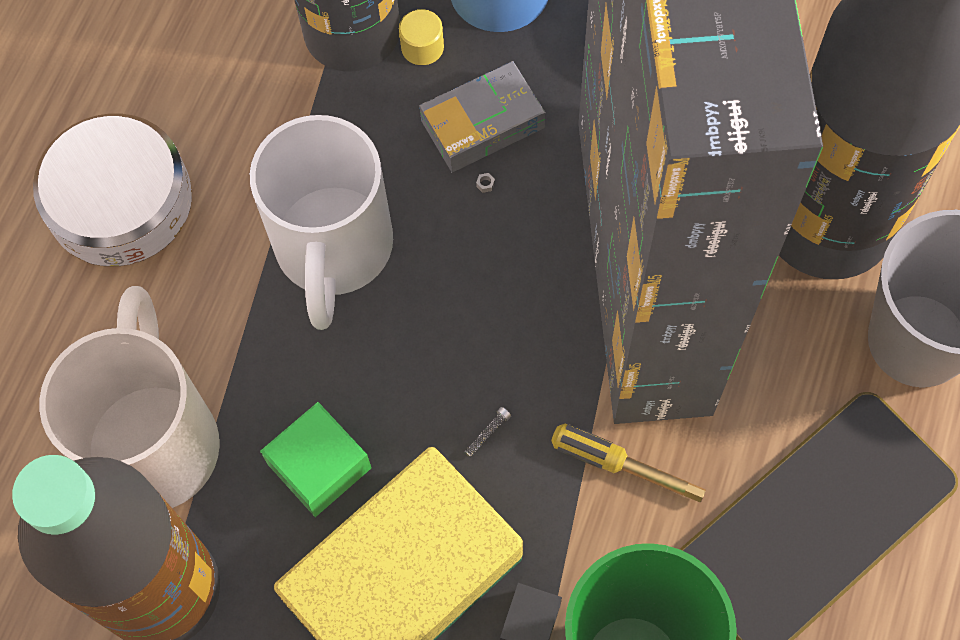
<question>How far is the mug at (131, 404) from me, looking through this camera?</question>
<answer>0.819 m</answer>
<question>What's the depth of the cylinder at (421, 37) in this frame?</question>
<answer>0.879 m</answer>
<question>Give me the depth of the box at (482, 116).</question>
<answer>0.862 m</answer>
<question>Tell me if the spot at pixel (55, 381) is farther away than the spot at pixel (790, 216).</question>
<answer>yes</answer>
